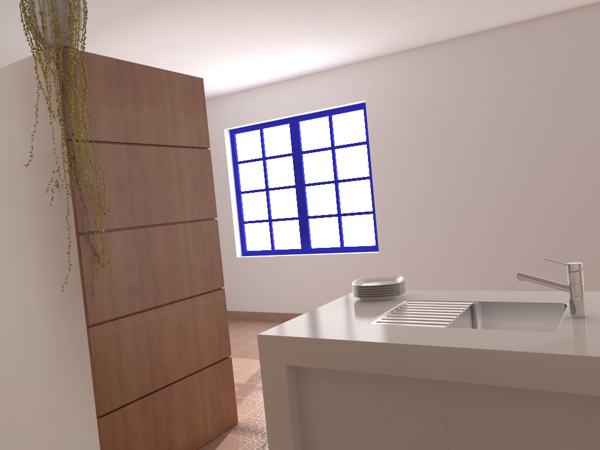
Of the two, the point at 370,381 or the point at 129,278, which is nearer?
the point at 370,381

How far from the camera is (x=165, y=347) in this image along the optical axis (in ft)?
8.50

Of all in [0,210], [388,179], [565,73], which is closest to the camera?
[0,210]

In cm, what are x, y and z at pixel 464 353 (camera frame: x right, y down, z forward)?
(46, 35, 144)

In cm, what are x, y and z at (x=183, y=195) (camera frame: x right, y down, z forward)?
(-62, -16, 276)

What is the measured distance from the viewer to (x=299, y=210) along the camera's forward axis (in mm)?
5439

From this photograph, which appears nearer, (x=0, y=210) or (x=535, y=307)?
(x=535, y=307)

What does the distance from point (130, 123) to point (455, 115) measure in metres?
2.92

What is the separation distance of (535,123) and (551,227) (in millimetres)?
830

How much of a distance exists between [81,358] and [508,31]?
387cm

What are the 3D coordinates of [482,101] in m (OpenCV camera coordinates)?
(1.51, -1.02, 4.30)

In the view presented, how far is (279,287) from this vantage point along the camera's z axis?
5538 mm

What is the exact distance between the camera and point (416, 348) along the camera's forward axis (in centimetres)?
151

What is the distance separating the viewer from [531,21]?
4061 millimetres

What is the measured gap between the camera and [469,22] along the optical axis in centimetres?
398

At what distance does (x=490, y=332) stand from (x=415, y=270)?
320cm

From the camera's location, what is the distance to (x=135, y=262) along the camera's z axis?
247 centimetres

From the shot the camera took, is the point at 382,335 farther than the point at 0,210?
No

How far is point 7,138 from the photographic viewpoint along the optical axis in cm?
244

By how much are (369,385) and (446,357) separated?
304mm

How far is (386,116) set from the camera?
4751 millimetres

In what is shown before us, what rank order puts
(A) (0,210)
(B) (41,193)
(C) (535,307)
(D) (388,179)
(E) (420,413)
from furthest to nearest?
(D) (388,179) → (A) (0,210) → (B) (41,193) → (C) (535,307) → (E) (420,413)

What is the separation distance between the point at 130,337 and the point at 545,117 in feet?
11.3
